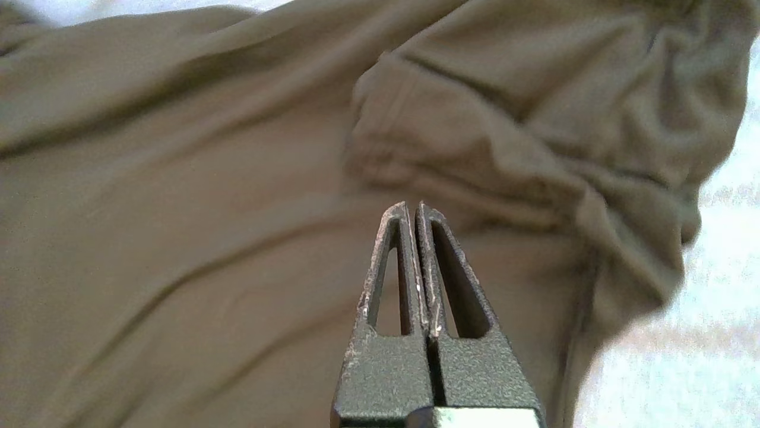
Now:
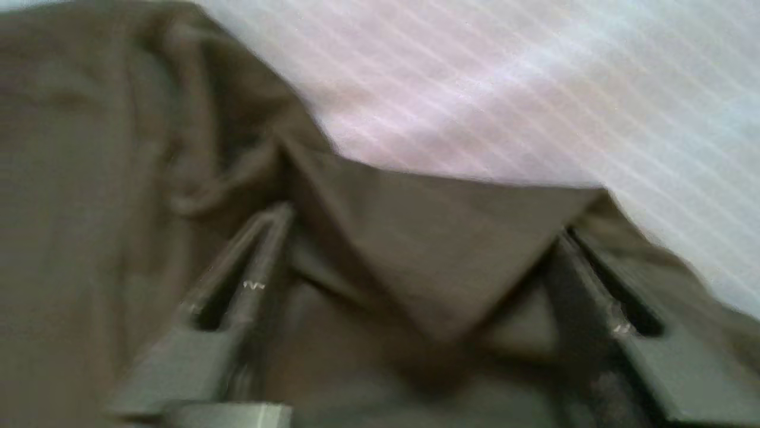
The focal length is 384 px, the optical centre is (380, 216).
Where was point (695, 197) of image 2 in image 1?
out of view
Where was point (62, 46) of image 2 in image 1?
out of view
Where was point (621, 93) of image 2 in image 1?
out of view
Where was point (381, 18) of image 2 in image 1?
out of view
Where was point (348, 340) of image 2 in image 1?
out of view
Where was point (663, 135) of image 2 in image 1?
out of view
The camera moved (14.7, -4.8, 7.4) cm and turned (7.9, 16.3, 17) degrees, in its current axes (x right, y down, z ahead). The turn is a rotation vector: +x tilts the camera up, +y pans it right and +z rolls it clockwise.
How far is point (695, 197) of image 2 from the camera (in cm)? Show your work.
In image 1: out of view, so can't triangulate
Depth by eye ≈ 14.4 cm
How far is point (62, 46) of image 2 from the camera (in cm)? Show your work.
In image 1: out of view, so can't triangulate
Depth by eye ≈ 11.6 cm
